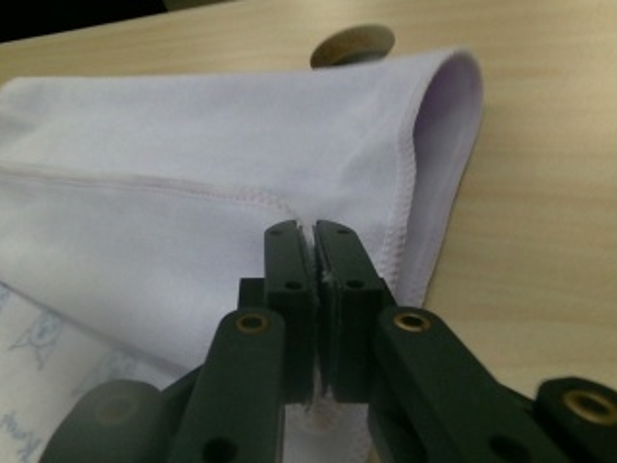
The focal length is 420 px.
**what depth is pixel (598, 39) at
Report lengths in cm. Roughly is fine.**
19 cm

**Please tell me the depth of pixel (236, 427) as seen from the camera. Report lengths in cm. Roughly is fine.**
5 cm

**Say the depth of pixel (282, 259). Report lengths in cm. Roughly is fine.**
9 cm

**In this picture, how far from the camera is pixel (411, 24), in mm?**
244 mm

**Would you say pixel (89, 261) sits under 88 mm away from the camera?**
nope

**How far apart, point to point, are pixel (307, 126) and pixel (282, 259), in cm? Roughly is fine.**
12 cm

